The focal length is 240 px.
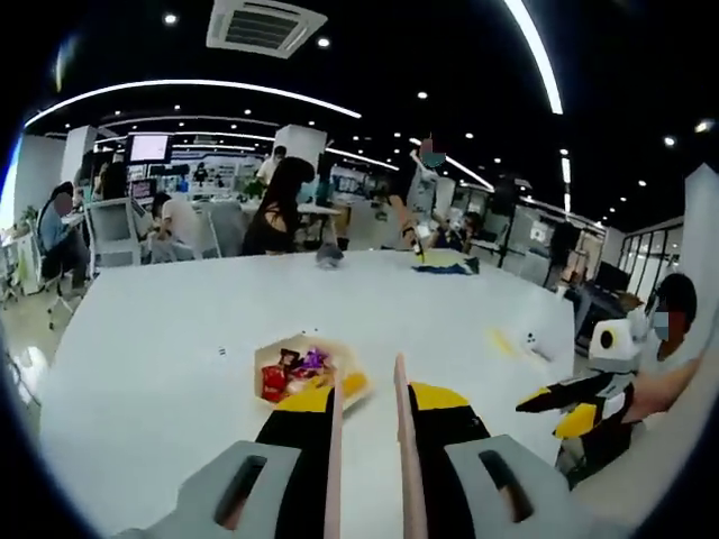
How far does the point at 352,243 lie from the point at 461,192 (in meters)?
3.18

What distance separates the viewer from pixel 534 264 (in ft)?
13.09

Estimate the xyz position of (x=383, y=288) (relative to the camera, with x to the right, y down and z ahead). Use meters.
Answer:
(0.065, 0.044, 0.887)

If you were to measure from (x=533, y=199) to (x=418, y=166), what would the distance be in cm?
519.9

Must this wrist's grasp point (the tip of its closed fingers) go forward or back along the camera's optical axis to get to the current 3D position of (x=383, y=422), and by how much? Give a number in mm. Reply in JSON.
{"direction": "forward", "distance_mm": 211}

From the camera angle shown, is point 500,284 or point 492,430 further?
point 500,284

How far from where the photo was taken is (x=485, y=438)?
54 mm

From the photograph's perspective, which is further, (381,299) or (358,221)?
(358,221)

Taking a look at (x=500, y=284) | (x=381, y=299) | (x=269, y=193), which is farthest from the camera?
(x=500, y=284)

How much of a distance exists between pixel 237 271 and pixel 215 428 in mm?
636

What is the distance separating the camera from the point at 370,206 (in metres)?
4.89

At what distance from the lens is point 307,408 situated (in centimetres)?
8.4

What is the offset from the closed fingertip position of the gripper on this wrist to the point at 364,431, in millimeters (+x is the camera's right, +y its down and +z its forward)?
(0, 191, 189)

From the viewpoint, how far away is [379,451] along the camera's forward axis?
280mm

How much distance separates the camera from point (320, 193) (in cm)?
388.5

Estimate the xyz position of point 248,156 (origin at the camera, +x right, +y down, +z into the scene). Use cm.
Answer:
(-297.7, -303.6, 496.9)

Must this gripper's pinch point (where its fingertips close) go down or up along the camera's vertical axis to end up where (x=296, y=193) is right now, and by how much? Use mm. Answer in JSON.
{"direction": "up", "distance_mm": 440}

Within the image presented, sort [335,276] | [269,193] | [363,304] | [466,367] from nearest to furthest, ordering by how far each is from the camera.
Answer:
[466,367], [363,304], [335,276], [269,193]

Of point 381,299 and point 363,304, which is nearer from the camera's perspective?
point 363,304

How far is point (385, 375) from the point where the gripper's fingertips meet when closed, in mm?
359

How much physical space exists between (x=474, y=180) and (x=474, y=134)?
1.84 m

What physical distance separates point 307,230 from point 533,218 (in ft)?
17.37

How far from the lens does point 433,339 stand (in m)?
0.60

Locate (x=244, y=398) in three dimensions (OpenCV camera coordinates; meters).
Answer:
(-0.201, 0.201, 0.318)

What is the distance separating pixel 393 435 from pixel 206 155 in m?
6.40

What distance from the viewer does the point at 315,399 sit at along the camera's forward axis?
92 mm

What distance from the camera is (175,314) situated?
1.493ft
